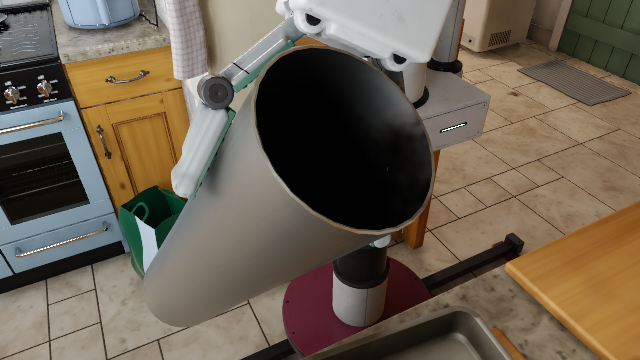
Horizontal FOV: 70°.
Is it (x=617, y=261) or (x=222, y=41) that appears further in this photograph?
(x=222, y=41)

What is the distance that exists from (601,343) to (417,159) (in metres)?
0.52

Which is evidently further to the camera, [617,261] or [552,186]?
[552,186]

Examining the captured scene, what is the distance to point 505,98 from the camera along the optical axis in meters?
3.05

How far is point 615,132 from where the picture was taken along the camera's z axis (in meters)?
2.71

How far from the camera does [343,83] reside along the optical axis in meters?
0.26

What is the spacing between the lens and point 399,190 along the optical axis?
251mm

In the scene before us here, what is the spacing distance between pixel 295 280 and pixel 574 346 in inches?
39.50

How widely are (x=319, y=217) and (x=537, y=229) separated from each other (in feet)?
7.00

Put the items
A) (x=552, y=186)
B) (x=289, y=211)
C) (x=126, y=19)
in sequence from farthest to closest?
(x=552, y=186) > (x=126, y=19) > (x=289, y=211)

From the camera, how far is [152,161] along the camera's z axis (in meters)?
1.75

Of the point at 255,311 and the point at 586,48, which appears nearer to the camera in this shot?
the point at 255,311

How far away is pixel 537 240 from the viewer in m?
2.02

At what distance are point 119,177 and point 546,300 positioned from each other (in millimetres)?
1517

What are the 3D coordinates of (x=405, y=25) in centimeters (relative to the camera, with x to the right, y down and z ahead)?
(4.2, -7.7, 22.9)

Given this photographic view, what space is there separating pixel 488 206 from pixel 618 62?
192.4 cm

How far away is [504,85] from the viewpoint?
319.9 centimetres

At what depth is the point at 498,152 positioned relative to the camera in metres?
2.55

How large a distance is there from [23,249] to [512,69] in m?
3.22

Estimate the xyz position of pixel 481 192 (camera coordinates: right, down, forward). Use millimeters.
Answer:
(798, 62, 2278)

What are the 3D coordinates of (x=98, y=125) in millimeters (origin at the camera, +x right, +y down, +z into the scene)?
(-754, -186, 1570)

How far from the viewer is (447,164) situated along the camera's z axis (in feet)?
8.09

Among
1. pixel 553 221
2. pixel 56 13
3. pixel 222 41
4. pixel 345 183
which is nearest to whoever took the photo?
pixel 345 183
